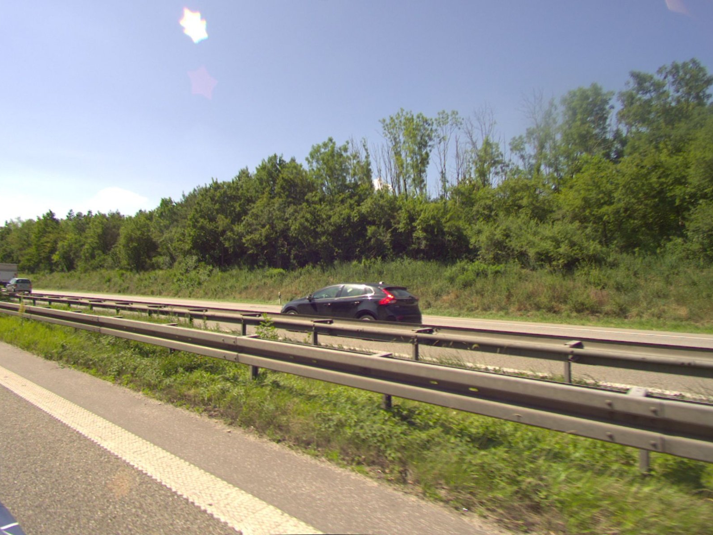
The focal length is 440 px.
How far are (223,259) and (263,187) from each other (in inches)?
380

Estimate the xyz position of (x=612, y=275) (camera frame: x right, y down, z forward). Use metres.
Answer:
(13.24, 0.40, 24.14)

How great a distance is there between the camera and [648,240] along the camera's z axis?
26059 mm

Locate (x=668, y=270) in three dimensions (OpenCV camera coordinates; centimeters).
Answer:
(1563, 16, 2358)

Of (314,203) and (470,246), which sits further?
(314,203)

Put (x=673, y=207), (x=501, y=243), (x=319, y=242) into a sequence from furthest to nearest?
(x=319, y=242)
(x=501, y=243)
(x=673, y=207)

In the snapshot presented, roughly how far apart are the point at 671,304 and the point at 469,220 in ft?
60.6

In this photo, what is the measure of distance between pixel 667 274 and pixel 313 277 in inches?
986

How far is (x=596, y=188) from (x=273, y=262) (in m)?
30.7

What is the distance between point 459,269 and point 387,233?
8.71 metres

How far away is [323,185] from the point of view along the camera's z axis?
1869 inches

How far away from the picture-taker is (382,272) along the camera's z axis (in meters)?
34.7

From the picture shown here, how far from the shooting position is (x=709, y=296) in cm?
2095

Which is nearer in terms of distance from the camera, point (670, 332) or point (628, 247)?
point (670, 332)

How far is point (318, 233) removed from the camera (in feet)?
129

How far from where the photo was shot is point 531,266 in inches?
1120

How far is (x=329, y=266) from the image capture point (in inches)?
1583

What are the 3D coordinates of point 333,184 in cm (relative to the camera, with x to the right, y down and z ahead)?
(-249, -850, 4664)

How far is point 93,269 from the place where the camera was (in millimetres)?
74045

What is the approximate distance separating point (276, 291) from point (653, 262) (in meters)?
27.0

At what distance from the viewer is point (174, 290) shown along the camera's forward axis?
4848 cm

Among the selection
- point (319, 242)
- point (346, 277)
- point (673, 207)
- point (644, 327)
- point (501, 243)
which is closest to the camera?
point (644, 327)

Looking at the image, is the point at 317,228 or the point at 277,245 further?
the point at 277,245
